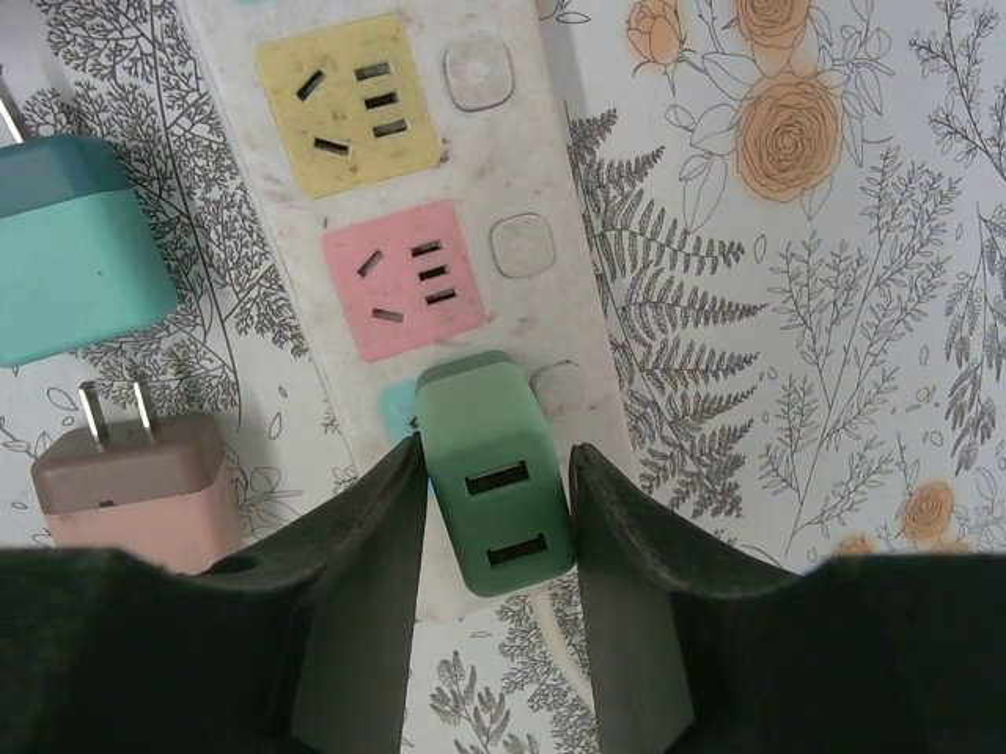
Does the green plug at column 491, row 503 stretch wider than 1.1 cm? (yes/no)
yes
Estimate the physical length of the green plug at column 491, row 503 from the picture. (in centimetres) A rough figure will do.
I'd guess 6 cm.
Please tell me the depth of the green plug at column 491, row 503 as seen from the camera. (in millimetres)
Around 130 mm.
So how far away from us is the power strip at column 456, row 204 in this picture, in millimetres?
The depth is 153 mm.
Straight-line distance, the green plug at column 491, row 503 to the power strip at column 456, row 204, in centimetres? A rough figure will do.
Just about 7 cm.
